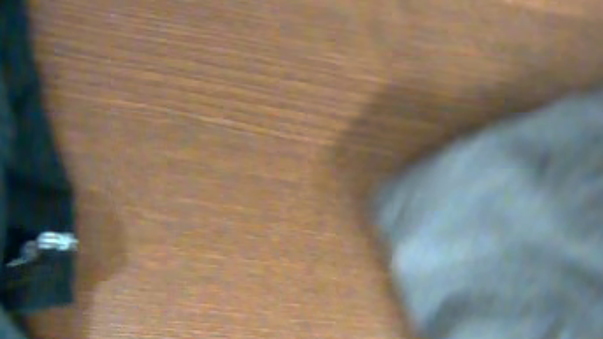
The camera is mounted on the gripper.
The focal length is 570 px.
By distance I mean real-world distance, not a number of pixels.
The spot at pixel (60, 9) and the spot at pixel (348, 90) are 0.17 m apart.
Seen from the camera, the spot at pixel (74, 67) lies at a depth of 0.36 m.
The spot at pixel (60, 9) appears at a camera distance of 0.36 m.
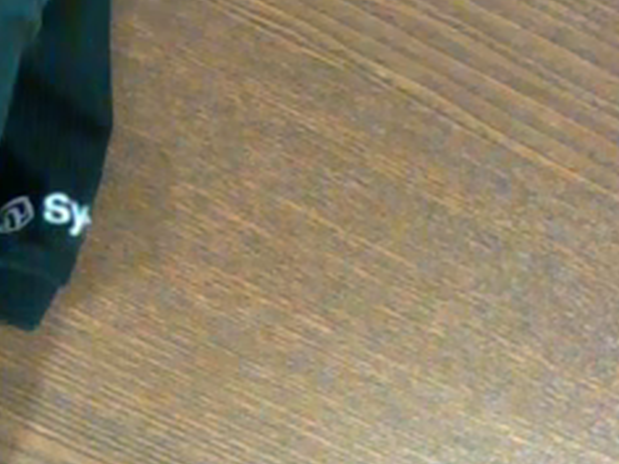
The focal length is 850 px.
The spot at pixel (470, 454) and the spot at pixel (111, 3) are 0.18 m apart.
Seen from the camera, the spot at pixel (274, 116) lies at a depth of 0.26 m.
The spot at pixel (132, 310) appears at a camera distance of 0.26 m.
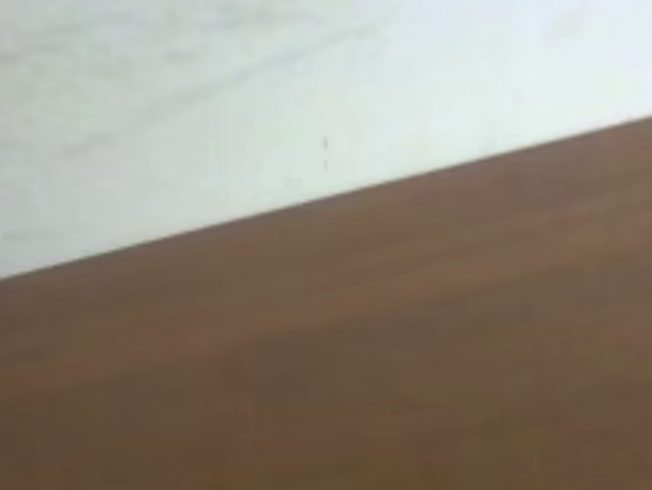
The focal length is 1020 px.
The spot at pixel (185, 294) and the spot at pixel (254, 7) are 0.17 m apart.
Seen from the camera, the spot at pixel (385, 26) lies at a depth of 0.61 m.
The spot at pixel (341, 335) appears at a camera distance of 0.48 m.
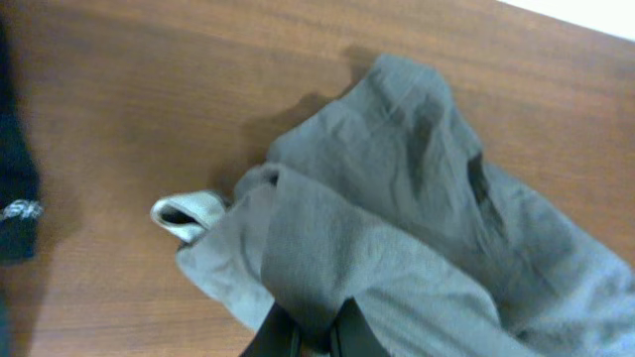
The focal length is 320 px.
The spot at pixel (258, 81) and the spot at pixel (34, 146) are 0.19 m apart.
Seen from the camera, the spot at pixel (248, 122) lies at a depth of 0.30 m.
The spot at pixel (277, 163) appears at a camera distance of 0.30 m.
